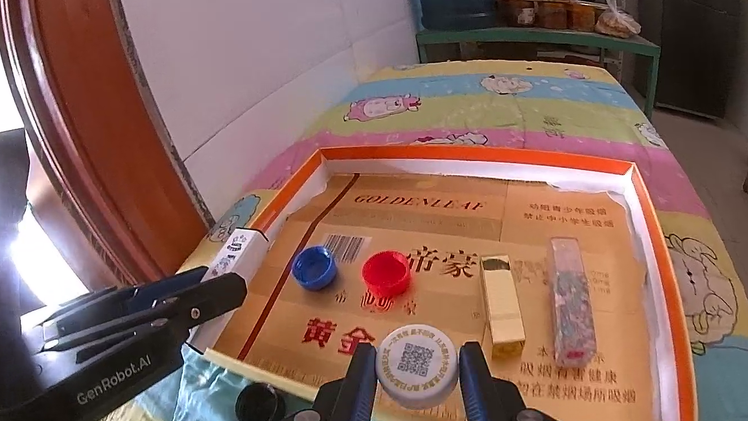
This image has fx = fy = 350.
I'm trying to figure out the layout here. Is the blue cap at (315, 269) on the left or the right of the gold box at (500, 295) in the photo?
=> left
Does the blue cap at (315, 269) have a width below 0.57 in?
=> no
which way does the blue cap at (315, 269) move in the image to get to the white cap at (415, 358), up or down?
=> down
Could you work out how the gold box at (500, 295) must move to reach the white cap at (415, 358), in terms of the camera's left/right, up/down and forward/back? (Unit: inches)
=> 1.8 to the left / 0.6 down / 2.8 back
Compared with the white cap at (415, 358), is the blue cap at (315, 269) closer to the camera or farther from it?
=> farther
